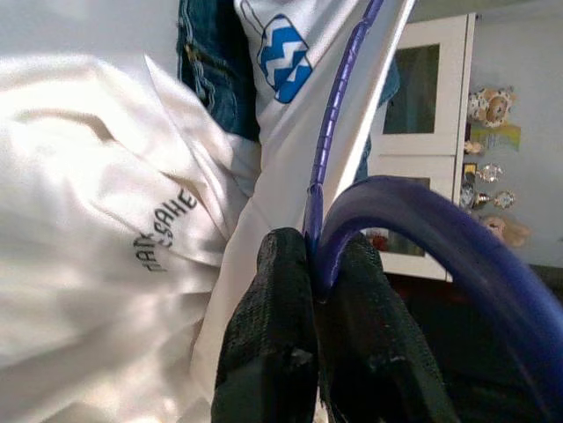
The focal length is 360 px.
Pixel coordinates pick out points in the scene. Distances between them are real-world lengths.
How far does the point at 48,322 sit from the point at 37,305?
0.010 m

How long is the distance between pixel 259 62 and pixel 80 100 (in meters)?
0.131

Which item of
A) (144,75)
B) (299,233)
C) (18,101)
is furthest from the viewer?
(144,75)

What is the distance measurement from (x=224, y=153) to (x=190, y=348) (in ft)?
0.459

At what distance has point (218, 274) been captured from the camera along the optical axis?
256 mm

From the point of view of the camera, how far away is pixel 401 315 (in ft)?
0.206

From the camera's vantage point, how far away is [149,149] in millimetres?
204

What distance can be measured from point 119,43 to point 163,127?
4.9 centimetres

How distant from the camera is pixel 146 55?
0.207m

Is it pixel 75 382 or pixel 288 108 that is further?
pixel 288 108

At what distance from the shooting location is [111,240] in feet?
0.620

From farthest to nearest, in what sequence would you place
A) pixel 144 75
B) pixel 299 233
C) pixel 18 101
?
pixel 144 75 > pixel 18 101 > pixel 299 233

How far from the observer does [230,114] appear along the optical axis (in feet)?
0.882

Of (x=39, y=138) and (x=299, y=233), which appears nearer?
(x=299, y=233)

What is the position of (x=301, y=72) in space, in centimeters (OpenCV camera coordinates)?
(1.4, -9.1, 24.1)

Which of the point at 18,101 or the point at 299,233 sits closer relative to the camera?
the point at 299,233

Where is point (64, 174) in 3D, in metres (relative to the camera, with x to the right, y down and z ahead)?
(-0.099, -0.015, 0.164)

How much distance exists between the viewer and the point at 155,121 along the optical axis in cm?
20.5

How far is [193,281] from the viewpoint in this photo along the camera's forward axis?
246mm

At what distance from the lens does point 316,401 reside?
62 mm

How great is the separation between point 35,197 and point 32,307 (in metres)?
0.048

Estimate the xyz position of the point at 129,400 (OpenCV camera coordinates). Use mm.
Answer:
(-86, 110, 202)
